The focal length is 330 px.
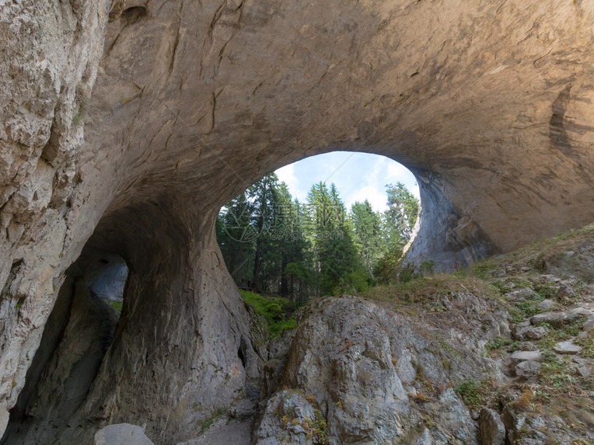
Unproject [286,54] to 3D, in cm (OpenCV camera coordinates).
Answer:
(-23, -346, 678)

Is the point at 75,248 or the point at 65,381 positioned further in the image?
the point at 65,381

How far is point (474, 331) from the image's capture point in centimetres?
779

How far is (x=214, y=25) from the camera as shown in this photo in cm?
566

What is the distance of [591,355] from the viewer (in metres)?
5.80

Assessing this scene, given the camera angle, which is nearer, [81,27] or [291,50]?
[81,27]

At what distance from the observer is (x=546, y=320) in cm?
738

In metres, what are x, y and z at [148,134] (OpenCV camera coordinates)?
(-2.95, -1.74, 6.44)

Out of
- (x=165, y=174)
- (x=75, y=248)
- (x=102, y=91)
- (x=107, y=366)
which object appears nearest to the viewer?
(x=102, y=91)

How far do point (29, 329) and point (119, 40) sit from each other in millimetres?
4444

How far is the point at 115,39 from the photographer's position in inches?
183

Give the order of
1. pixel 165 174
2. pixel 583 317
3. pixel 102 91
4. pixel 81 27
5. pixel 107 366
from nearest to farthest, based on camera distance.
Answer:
pixel 81 27
pixel 102 91
pixel 583 317
pixel 165 174
pixel 107 366

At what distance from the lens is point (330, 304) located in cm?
849

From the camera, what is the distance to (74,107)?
3.11 m

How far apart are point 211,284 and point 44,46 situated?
971cm

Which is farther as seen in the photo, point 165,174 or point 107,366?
point 107,366

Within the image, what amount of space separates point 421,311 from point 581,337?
3.21 m

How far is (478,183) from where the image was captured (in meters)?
13.4

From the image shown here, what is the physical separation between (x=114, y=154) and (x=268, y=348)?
27.5 ft

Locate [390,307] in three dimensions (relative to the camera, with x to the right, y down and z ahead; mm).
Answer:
(2464, 2269, 8822)

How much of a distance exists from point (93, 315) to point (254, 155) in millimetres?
11252

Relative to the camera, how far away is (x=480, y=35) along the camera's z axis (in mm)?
7936

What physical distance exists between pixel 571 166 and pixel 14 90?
47.0ft
